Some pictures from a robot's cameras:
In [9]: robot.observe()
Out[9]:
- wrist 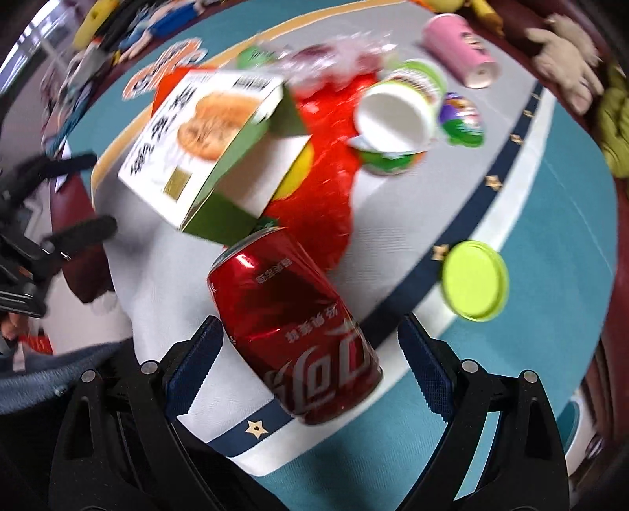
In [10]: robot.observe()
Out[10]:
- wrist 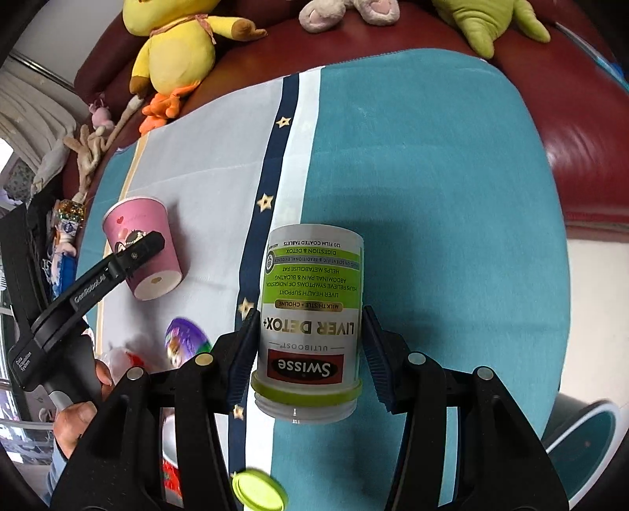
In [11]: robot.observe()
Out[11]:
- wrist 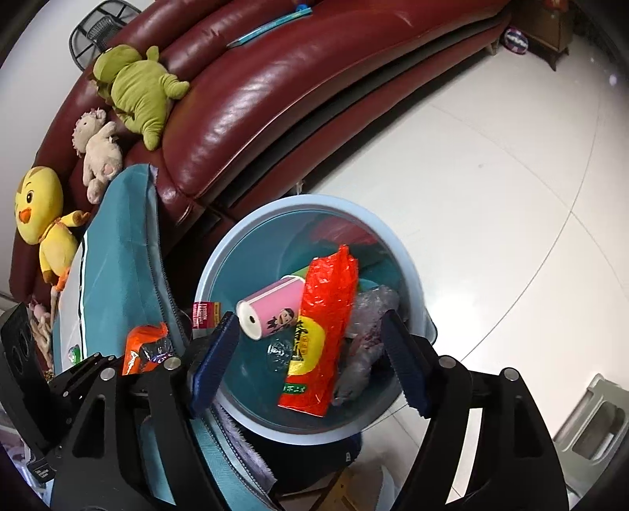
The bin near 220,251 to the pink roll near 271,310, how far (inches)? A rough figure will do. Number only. 4
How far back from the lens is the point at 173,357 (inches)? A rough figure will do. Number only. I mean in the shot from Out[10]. 7
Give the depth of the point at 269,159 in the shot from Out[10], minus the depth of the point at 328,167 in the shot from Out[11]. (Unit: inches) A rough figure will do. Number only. -23
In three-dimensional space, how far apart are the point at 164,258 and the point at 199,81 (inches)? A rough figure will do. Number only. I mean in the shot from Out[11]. 22
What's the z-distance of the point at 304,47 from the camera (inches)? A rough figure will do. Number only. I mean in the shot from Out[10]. 12
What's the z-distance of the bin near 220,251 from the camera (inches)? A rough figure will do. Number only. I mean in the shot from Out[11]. 10
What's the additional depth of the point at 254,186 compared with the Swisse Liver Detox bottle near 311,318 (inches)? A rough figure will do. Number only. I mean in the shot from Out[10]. 5
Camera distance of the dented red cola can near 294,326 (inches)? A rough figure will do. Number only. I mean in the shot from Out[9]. 4
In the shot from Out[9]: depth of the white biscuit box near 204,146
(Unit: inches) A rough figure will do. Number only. 4
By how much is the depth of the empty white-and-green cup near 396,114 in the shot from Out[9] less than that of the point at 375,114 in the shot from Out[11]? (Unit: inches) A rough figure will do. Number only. 18
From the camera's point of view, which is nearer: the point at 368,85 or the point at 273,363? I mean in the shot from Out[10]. point at 273,363
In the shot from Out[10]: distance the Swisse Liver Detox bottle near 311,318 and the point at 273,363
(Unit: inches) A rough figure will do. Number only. 1
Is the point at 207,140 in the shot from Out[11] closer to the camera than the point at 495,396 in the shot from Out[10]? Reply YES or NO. NO
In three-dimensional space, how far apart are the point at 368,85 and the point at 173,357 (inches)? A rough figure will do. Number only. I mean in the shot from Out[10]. 12
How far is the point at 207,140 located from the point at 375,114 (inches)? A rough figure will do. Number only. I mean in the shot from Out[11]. 18
